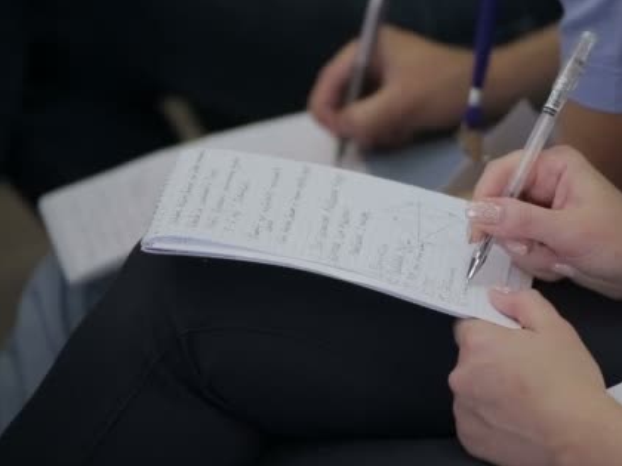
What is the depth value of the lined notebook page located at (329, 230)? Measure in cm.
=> Its depth is about 76.7 centimetres.
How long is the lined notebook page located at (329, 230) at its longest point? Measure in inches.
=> 7.7 inches.
